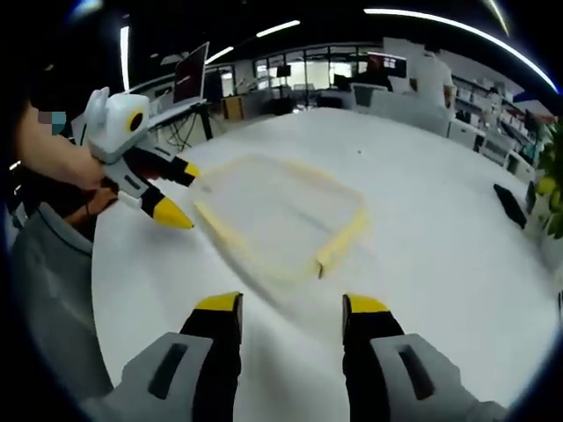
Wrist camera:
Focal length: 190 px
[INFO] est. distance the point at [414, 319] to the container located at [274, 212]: 21.1 centimetres
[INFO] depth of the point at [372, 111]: 84.8 centimetres
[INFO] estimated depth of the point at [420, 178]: 30.4 centimetres
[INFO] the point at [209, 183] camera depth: 33.4 centimetres
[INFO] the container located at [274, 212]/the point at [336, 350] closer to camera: the point at [336, 350]
